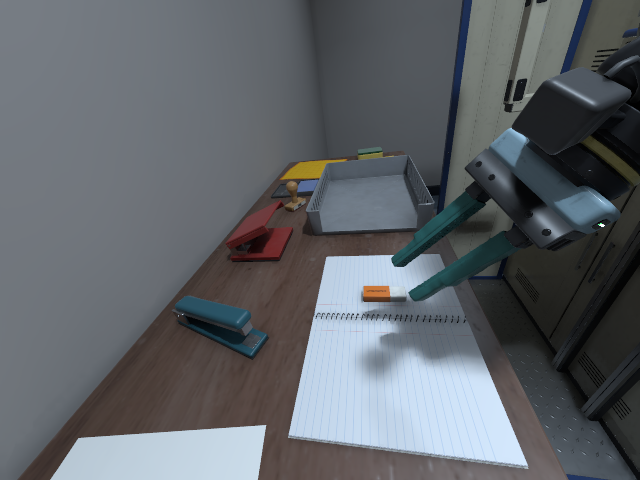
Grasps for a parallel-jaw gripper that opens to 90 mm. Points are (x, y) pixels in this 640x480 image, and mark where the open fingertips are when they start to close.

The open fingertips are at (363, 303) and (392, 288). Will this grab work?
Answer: No

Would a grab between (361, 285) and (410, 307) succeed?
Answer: No

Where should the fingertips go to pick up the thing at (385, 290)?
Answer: [[358, 301], [410, 289]]

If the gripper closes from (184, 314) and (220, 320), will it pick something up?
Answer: No

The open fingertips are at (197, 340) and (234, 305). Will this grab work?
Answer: Yes

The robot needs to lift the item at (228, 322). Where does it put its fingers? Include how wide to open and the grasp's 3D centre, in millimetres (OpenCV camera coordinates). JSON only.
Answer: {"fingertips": [[200, 342], [233, 303]], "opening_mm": 68, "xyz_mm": [-144, 115, 349]}

